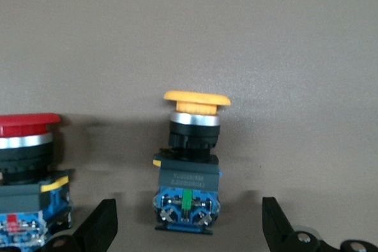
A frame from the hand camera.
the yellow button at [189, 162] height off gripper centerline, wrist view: 0.034 m up
